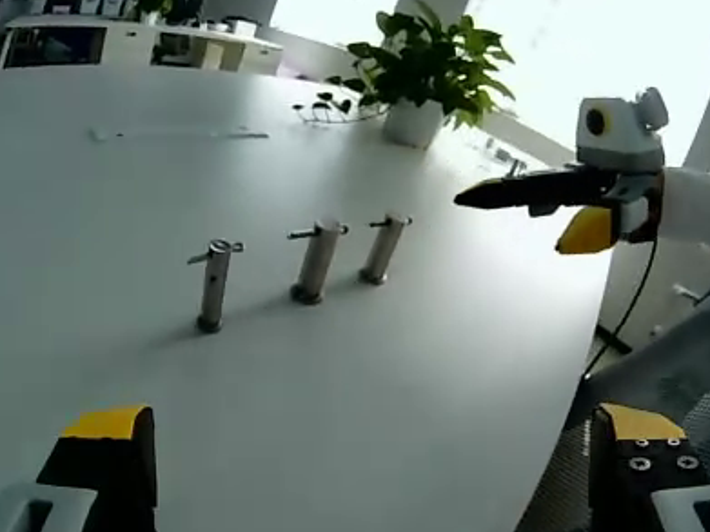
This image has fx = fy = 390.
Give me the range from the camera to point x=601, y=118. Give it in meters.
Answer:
0.247 meters
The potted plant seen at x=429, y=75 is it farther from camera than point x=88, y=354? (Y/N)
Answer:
Y
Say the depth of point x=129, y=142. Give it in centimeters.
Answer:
42.2 centimeters
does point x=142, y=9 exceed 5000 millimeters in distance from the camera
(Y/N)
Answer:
N
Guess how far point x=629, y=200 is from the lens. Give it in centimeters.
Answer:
23.1 centimeters
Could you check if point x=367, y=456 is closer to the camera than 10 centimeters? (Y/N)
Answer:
N
